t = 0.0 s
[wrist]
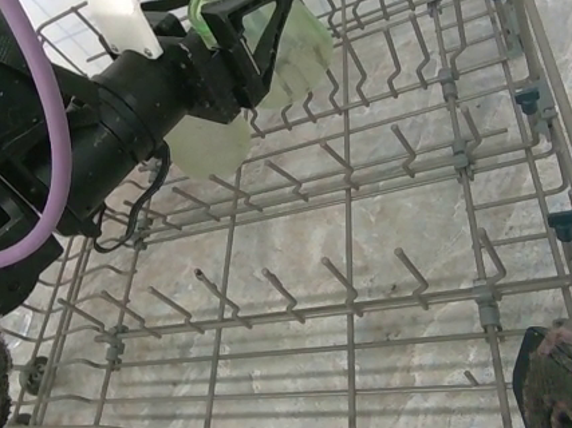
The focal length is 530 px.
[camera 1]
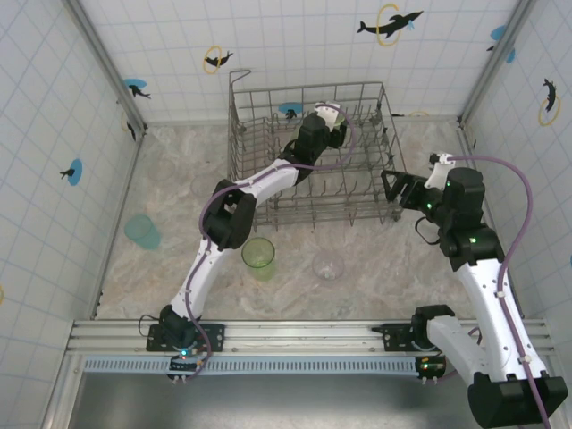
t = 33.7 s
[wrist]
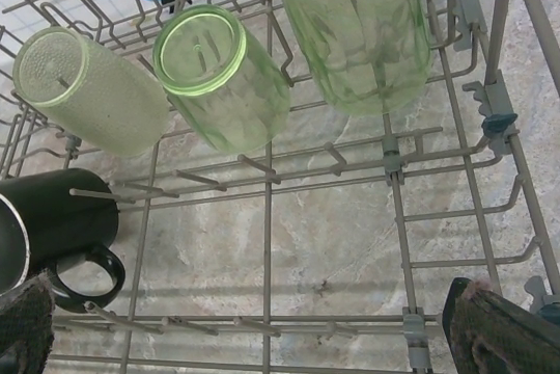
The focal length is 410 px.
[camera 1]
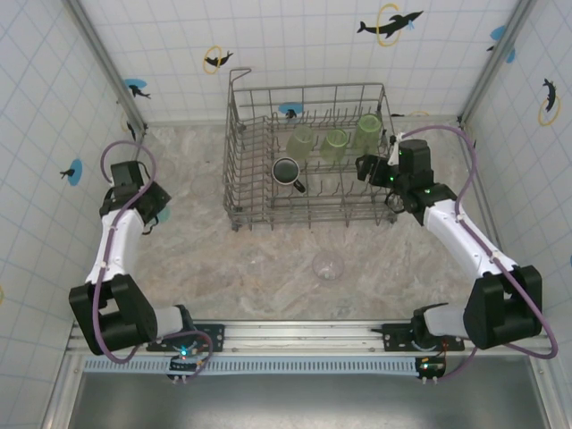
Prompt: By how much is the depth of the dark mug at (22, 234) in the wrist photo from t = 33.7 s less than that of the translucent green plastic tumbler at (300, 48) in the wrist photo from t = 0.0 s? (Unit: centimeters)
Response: 10.8 centimeters

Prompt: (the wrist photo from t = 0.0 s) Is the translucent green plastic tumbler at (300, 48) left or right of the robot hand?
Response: right

